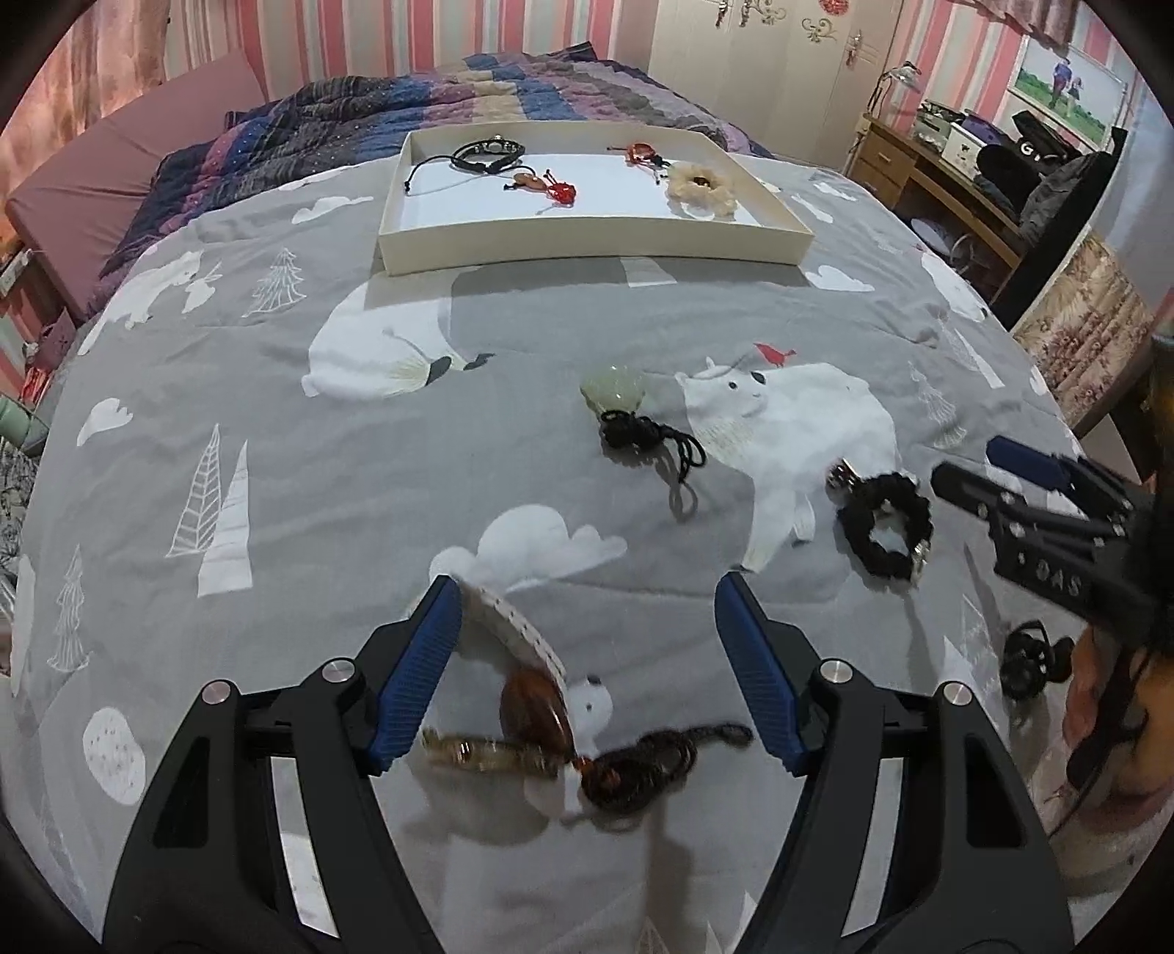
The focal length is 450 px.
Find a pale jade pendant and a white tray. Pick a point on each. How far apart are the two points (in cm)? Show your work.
Pale jade pendant: pixel (613, 390), depth ≈ 22.7 cm
White tray: pixel (588, 246), depth ≈ 28.2 cm
Gap in the image plane ≈ 11.1 cm
Depth gap = 28.2 - 22.7 = 5.5 cm
Straight-line distance = √(gap in the image plane² + depth gap²) = √(11.1² + 5.5²) = 12.4 cm
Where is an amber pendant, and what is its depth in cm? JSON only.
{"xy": [536, 709], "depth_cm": 13.4}
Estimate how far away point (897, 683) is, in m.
0.160
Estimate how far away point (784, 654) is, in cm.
7.6
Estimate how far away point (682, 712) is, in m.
0.153
